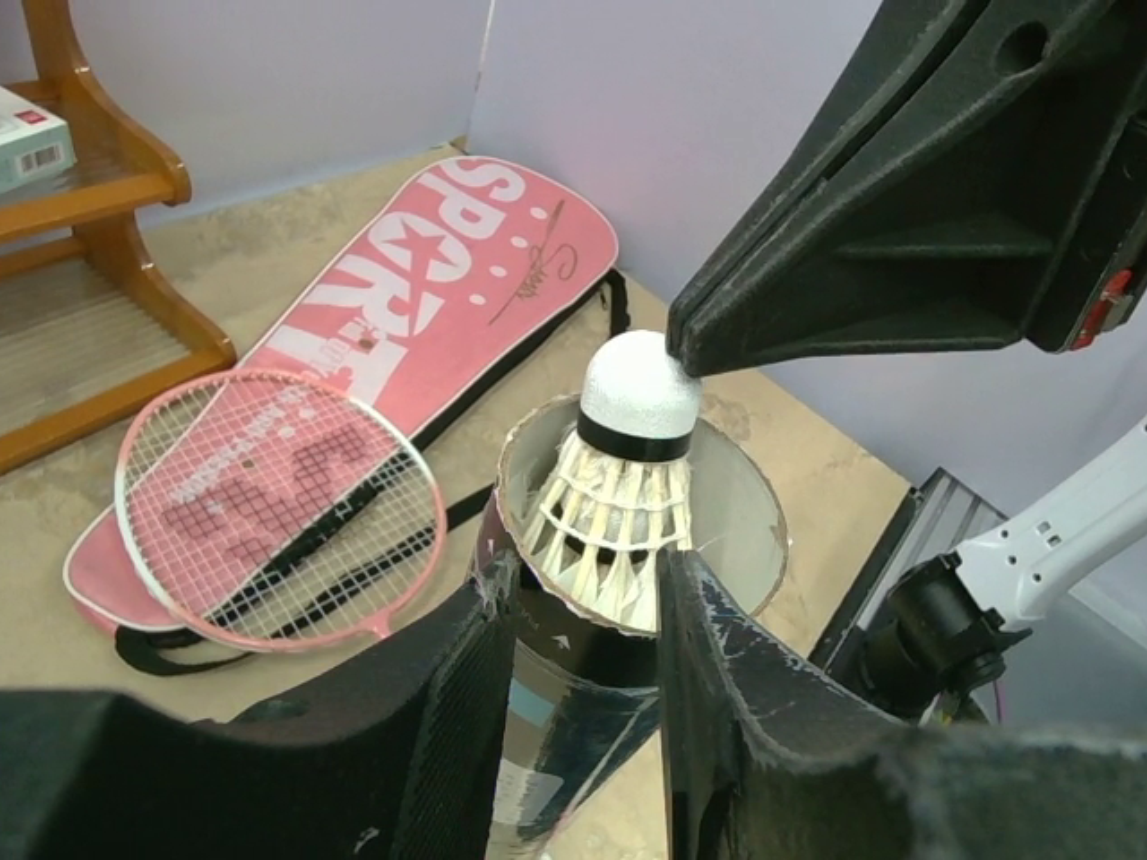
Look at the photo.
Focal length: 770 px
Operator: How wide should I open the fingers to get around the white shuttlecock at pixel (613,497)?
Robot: 3.0 centimetres
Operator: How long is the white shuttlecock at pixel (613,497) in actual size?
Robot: 5.4 centimetres
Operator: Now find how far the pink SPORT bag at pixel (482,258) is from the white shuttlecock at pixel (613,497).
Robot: 69.3 centimetres
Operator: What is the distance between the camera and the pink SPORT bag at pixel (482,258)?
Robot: 80.3 centimetres
